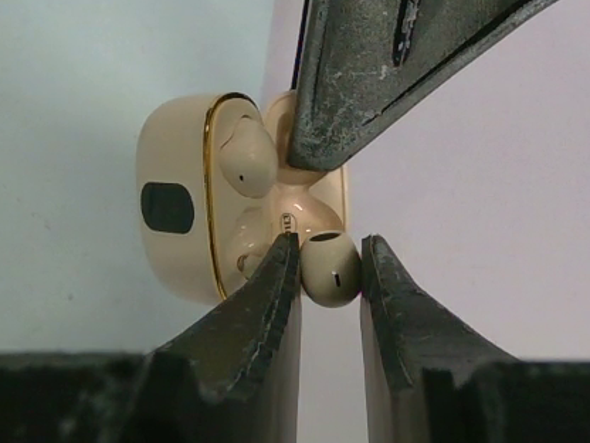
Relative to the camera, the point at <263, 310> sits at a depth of 9.7 cm.
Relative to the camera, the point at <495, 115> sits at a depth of 63.8 cm.
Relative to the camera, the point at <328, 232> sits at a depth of 14.8 cm.
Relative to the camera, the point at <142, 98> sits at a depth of 53.3 cm.
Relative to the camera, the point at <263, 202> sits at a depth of 15.4 cm.
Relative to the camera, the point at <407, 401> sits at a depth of 5.4 cm.
